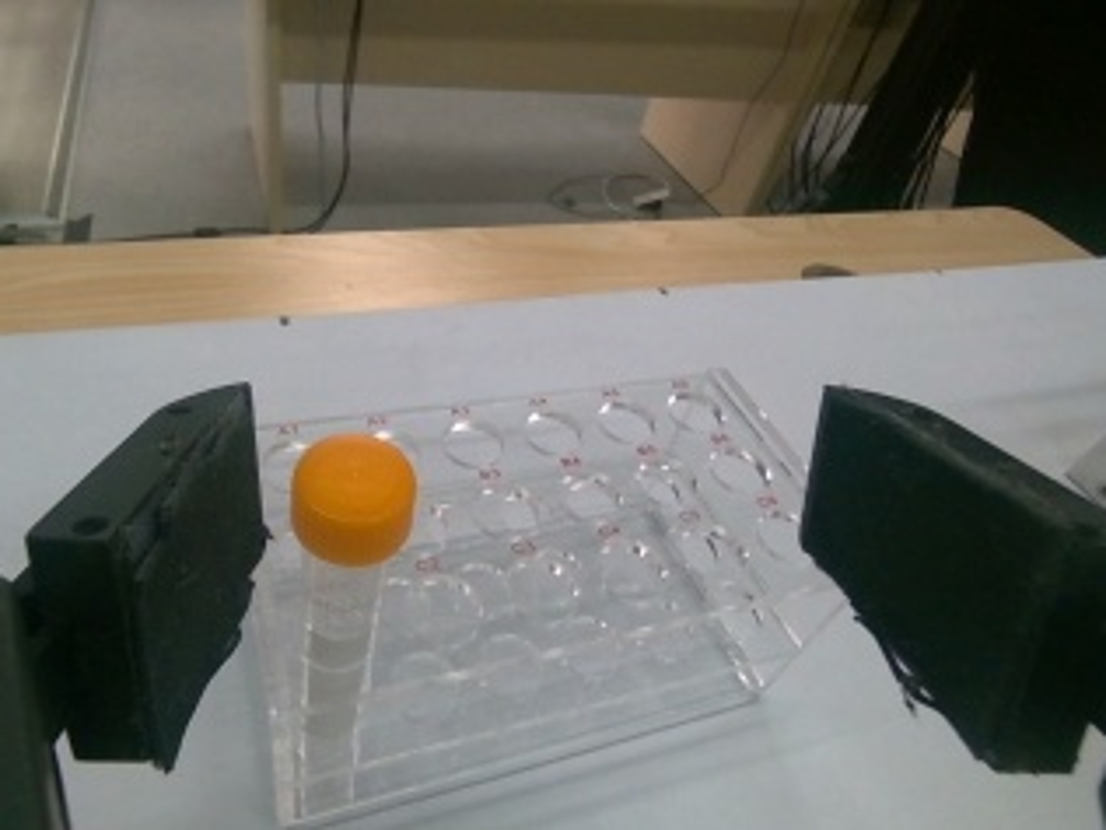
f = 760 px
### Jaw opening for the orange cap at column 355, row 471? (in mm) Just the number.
20

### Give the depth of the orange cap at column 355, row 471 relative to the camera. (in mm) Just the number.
127

